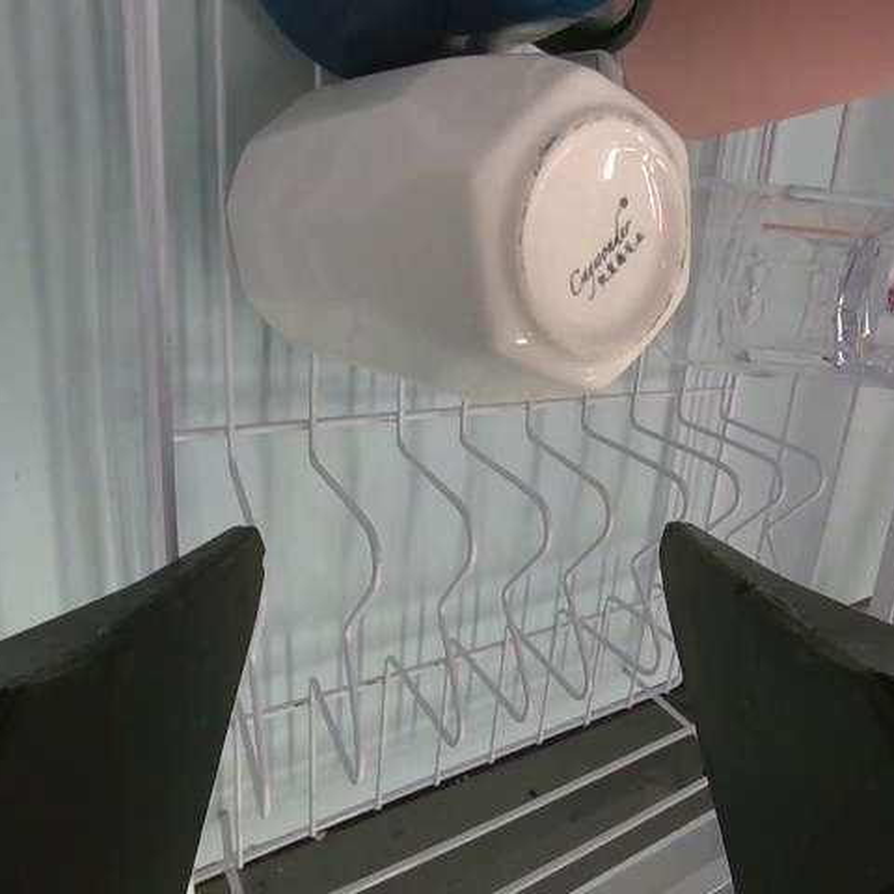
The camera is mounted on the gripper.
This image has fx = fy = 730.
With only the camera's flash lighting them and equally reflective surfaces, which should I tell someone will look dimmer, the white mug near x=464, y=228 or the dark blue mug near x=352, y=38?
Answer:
the dark blue mug
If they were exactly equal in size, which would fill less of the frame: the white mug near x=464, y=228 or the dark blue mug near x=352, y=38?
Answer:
the dark blue mug
